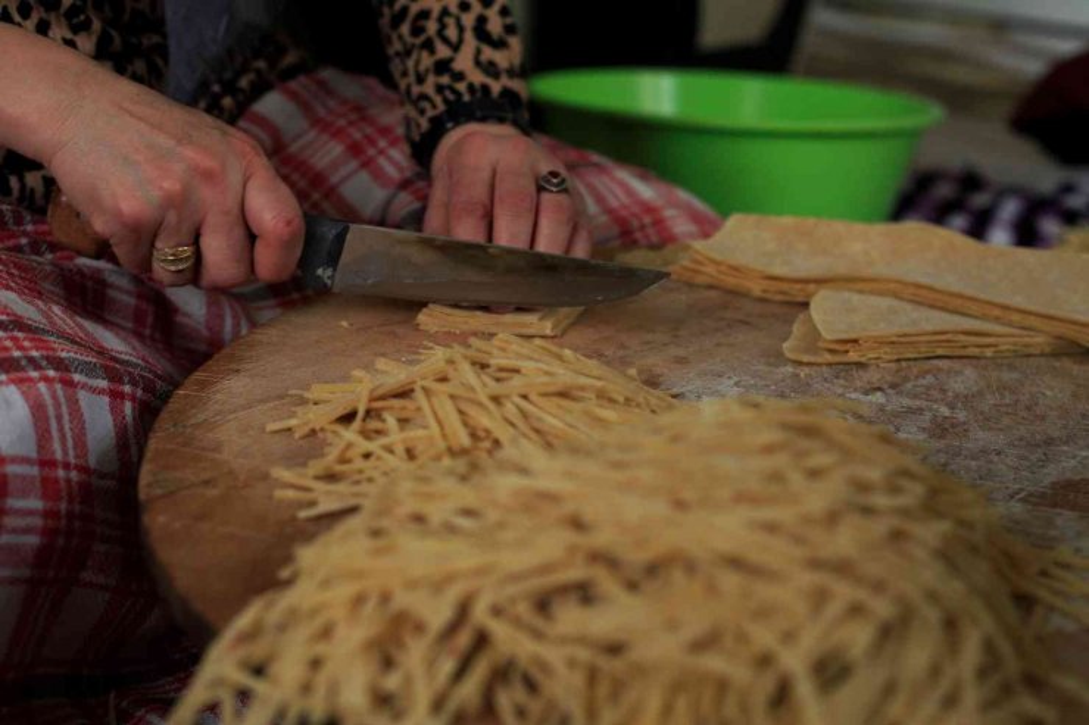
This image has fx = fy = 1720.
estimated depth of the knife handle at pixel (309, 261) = 87.7 cm
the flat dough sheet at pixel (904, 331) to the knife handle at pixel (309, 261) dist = 31.1 cm
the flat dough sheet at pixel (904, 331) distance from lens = 90.4 cm
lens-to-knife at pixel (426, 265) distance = 88.1 cm
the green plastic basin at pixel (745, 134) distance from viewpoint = 135.1 cm
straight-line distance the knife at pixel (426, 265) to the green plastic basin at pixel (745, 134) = 53.4 cm
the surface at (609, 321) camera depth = 93.3 cm
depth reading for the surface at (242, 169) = 83.7 cm
